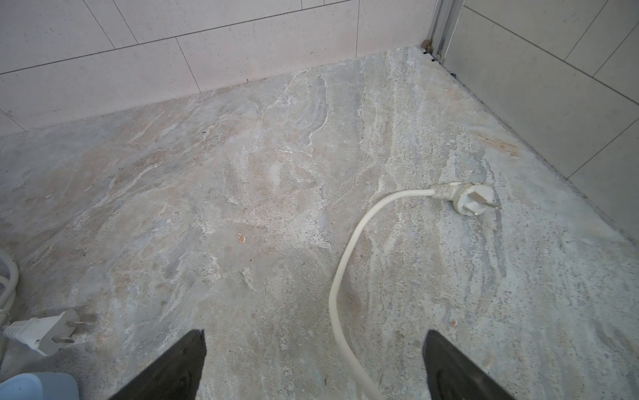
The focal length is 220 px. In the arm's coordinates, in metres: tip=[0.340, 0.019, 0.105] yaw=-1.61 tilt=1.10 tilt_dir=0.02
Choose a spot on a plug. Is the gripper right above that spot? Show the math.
Plug: at (43, 334)
Going straight down, the gripper lands at: (320, 365)
Error right in the image ≈ -0.225 m
Error up in the image ≈ 0.022 m
Image right, in the arm's axes = (cos(yaw), sin(yaw)) = (cos(-1.61), sin(-1.61)) = (-0.039, -0.999)
Image up, in the arm's axes = (-sin(yaw), cos(yaw)) = (0.999, -0.039)
Move = error right × image right + error up × image up = -0.225 × (-0.039, -0.999) + 0.022 × (0.999, -0.039) = (0.031, 0.224) m
Target = tip + move = (0.340, 0.019) + (0.031, 0.224) = (0.371, 0.243) m
Distance to move = √(0.031² + 0.224²) = 0.226 m
Lined up (within 0.02 m)? 0.226 ≥ 0.02, so no
